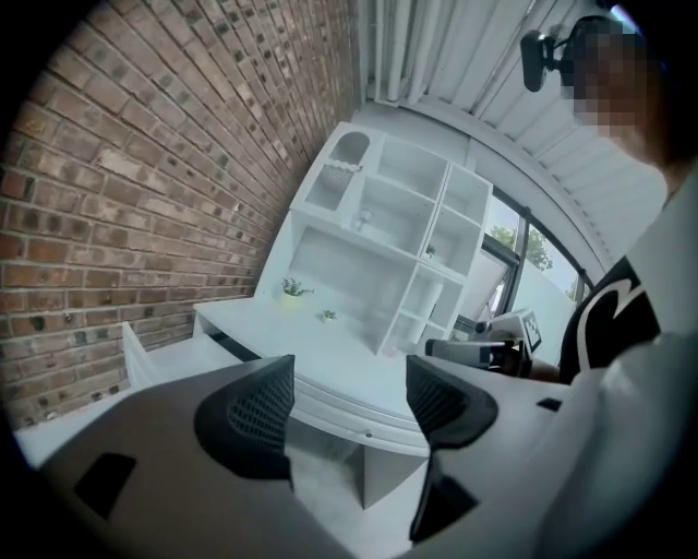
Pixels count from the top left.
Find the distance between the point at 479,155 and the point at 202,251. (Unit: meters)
2.201 meters
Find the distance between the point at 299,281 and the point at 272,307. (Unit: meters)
0.315 meters
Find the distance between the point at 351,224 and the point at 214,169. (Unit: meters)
0.688 meters
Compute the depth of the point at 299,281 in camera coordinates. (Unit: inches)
42.3 inches
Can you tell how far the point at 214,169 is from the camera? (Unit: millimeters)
412 millimeters
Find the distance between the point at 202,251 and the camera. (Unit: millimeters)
516 millimeters
